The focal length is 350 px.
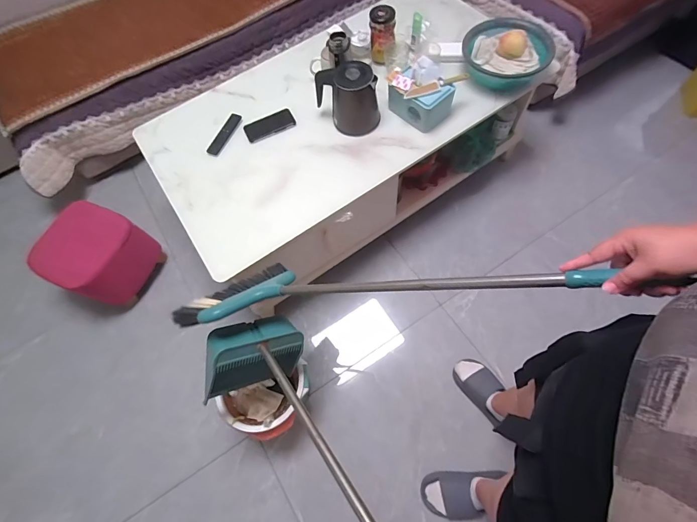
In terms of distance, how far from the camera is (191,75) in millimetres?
1461

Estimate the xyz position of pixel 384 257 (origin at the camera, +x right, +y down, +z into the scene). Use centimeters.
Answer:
(14.3, -1.5, 138.6)

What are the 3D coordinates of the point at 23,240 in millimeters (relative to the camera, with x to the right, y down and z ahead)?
(-1443, -93, 1570)

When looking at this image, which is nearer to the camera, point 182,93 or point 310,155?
point 310,155

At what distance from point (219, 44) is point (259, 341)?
4.238 ft

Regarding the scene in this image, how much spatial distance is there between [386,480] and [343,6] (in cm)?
198.0

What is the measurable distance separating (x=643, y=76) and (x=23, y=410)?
10.721 feet

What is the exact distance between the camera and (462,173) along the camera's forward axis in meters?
1.37

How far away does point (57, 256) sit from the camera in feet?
3.74

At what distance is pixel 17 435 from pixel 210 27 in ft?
5.75

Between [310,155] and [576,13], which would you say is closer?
[310,155]

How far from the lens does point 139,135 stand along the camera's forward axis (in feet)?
3.85

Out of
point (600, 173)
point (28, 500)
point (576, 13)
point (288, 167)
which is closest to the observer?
point (288, 167)

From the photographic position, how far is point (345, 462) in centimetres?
109.1

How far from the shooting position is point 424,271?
1.40 m

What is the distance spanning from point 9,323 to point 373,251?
4.840ft

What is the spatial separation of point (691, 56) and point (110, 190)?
3.10 m

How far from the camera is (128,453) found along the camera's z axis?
119.7 centimetres

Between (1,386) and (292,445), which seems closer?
(292,445)

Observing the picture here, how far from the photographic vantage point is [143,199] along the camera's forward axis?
1.61 m

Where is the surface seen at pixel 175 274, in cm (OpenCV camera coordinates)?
(-70.0, 5.4, 143.1)

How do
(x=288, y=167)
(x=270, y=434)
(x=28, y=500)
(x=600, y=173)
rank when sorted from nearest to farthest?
(x=270, y=434)
(x=288, y=167)
(x=28, y=500)
(x=600, y=173)

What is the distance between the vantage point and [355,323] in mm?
1884
